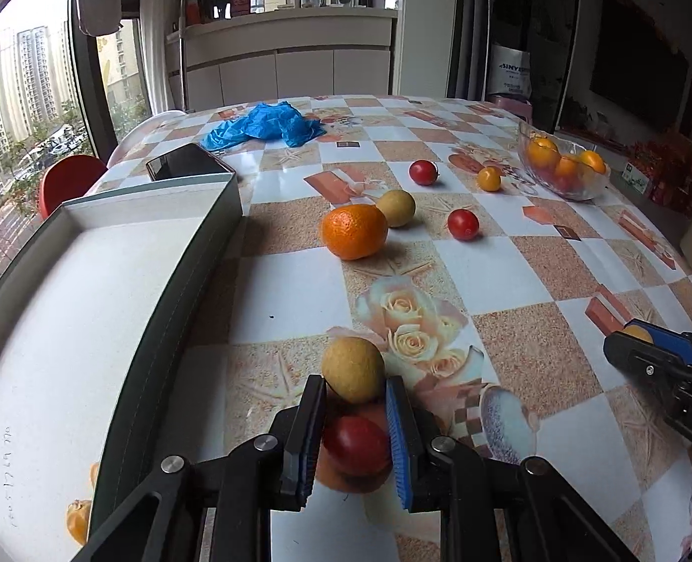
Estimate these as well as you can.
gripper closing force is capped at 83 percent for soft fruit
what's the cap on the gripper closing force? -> the closing force is capped at 83 percent.
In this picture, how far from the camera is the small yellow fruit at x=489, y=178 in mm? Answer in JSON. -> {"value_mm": 251}
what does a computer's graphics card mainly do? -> renders images for the display
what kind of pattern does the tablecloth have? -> checkered squares with flowers and starfish
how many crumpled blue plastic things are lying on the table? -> one
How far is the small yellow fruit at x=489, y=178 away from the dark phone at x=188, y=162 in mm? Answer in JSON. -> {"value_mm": 313}
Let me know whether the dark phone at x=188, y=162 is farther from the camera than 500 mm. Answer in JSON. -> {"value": false}
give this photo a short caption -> robot gripper reaching for small fruit
